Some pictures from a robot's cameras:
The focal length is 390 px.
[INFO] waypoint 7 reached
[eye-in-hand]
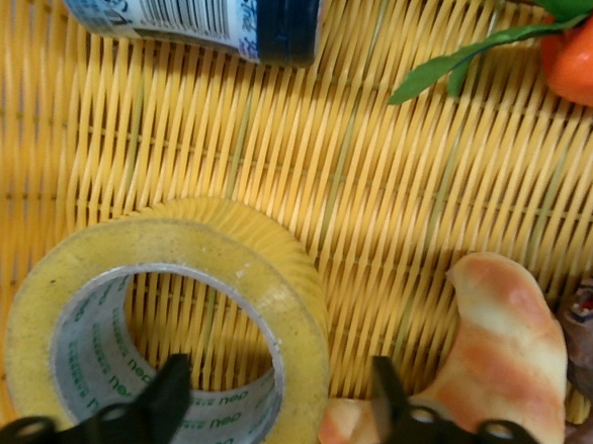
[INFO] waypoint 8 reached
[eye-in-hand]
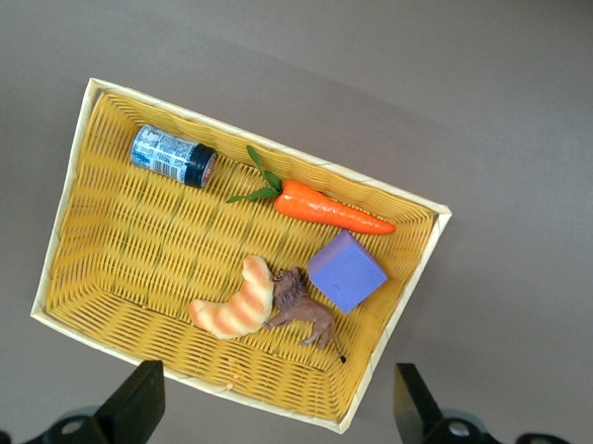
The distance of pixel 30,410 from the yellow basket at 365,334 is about 47.1 cm.
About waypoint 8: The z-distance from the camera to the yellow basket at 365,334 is 46.3 cm.
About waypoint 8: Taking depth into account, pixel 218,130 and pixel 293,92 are 10.8 cm apart.
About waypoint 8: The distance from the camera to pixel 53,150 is 47.6 cm.
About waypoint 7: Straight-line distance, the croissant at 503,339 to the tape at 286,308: 8.6 cm.
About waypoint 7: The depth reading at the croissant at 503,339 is 14.5 cm.
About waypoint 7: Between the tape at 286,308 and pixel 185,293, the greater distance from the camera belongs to pixel 185,293.
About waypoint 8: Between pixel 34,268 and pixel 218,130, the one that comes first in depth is pixel 218,130.
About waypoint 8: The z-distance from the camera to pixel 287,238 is 47.9 cm.
